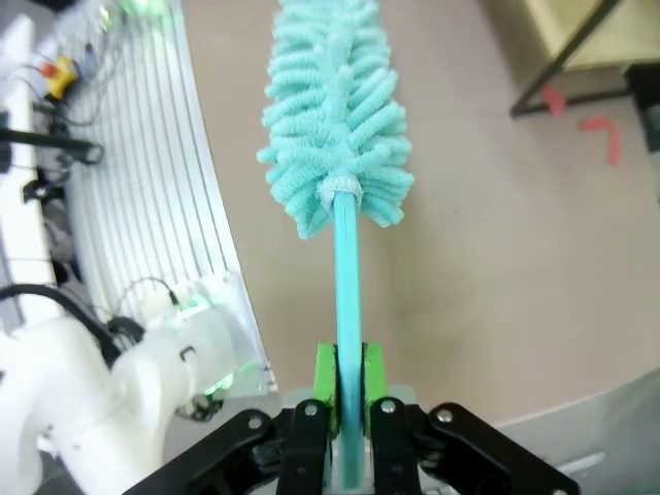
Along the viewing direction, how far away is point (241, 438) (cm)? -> about 9.0 centimeters
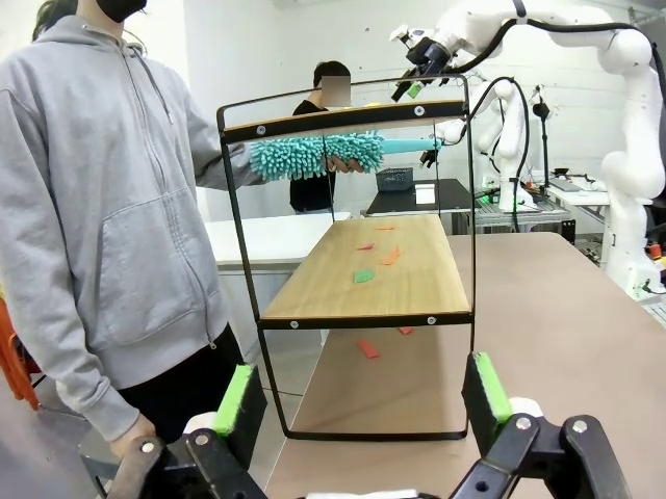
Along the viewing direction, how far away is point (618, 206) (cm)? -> about 77.9 centimeters
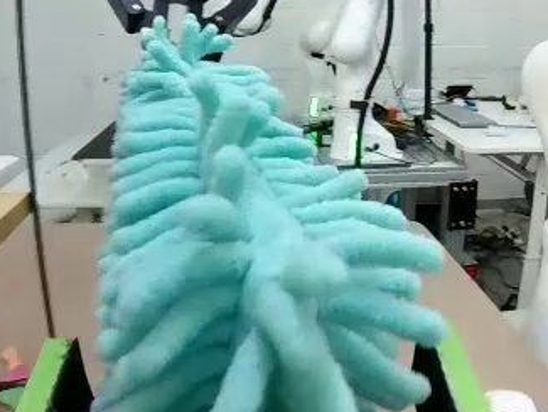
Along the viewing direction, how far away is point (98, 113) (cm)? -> about 304.0 centimeters
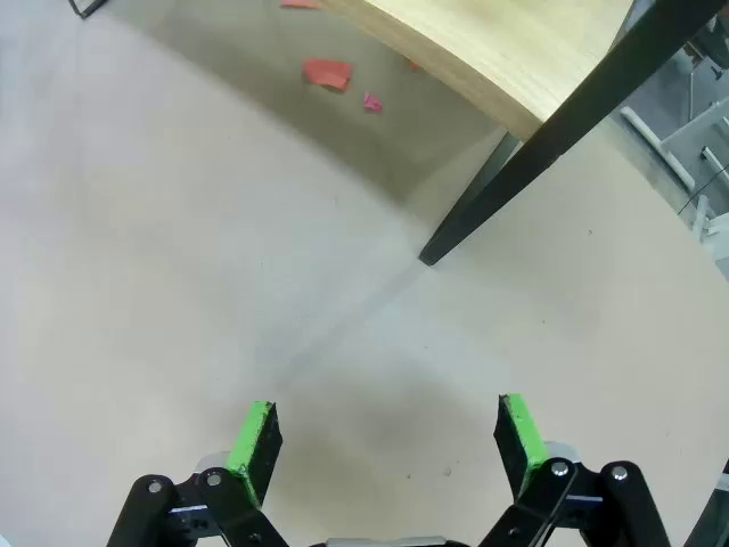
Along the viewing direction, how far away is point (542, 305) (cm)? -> about 25.0 centimeters
